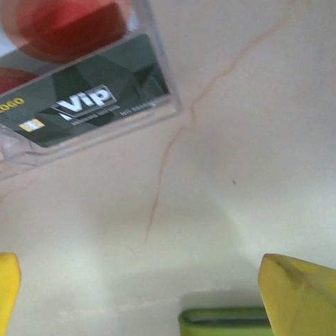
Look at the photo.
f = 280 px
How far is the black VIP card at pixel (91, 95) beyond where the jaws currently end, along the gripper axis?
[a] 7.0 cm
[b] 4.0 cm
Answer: a
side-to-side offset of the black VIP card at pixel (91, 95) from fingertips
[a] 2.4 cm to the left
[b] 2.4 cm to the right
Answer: a
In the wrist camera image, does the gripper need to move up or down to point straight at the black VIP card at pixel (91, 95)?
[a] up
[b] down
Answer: a
